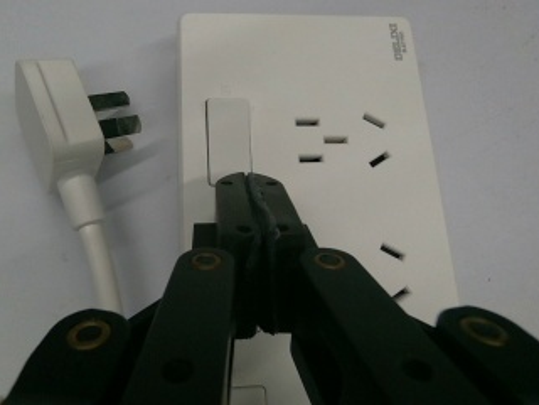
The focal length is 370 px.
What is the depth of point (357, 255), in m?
0.11
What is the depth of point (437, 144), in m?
0.15
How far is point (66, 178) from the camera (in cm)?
11.2
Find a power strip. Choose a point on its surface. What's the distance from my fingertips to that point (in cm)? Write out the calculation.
Where the fingertips would meet: pixel (252, 227), depth ≈ 11.4 cm
Power strip: pixel (304, 113), depth ≈ 12.3 cm
Ahead = object depth − fingertip depth = 12.3 − 11.4 = 0.9 cm
Right of the fingertips ≈ 1.8 cm
Down from the fingertips ≈ -3.7 cm
Straight-line distance = √(ahead² + right² + down²) = √(0.9² + 1.8² + (-3.7)²) = 4.2 cm
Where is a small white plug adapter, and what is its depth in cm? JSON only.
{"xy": [63, 130], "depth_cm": 10.5}
